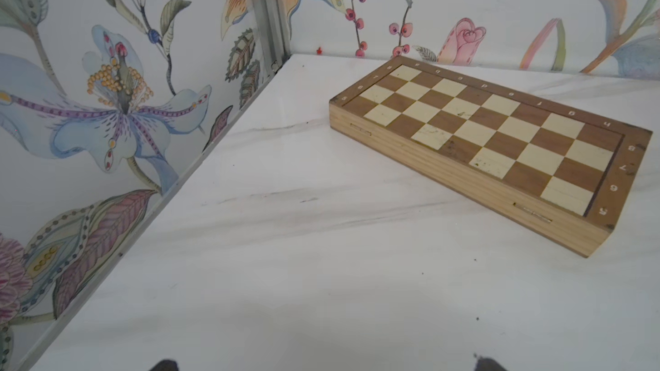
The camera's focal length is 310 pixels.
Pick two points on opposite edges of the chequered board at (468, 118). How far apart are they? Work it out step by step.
Real span ~ 20.4 cm
Opposite edges: (377, 80), (604, 176)
Span in pixels = sqrt((604 - 377)**2 + (176 - 80)**2) = 246 px
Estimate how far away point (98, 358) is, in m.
0.190
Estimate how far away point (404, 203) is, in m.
0.251
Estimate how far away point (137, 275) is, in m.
0.226
